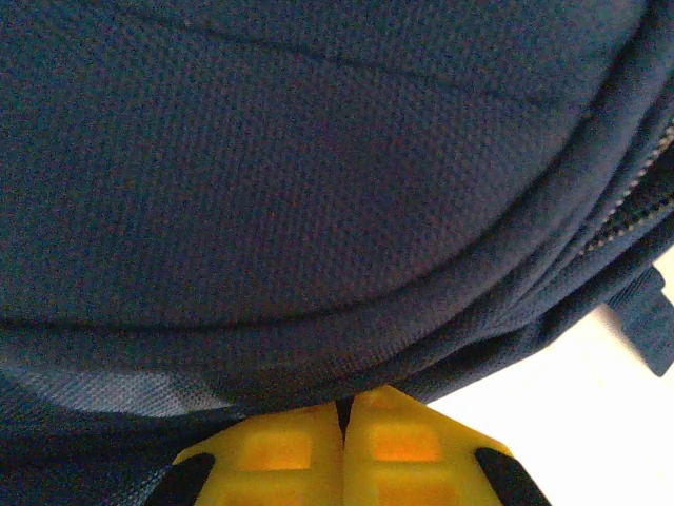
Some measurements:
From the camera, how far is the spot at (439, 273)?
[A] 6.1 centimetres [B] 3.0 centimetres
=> A
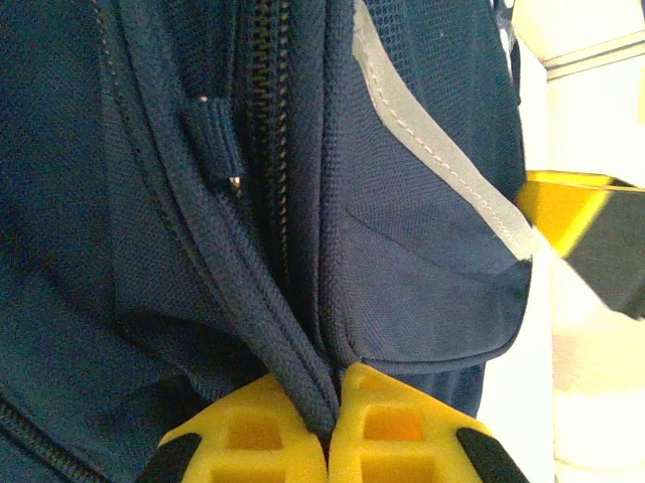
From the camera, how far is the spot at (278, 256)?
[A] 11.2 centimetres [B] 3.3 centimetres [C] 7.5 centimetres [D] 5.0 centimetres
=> C
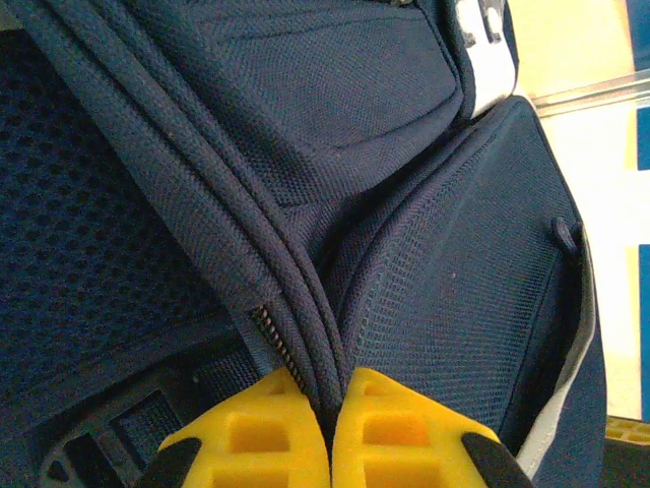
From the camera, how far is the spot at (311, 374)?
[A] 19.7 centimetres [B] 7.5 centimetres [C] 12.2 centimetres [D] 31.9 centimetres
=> B
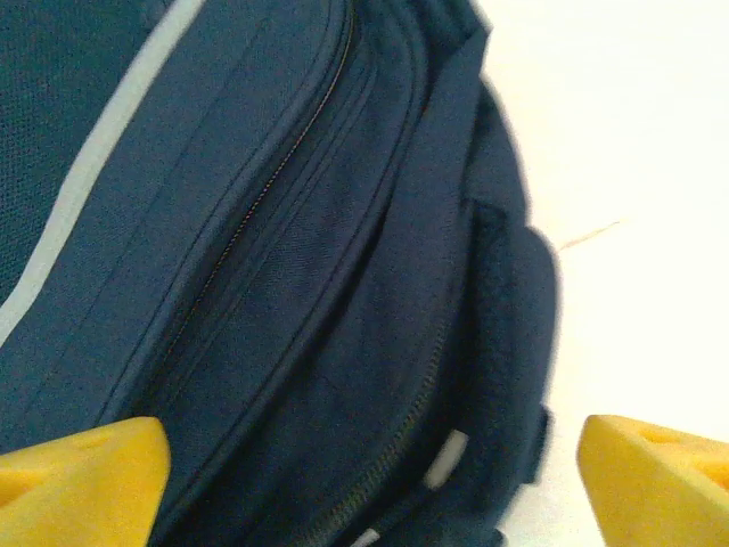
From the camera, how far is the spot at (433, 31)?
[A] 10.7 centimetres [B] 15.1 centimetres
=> B
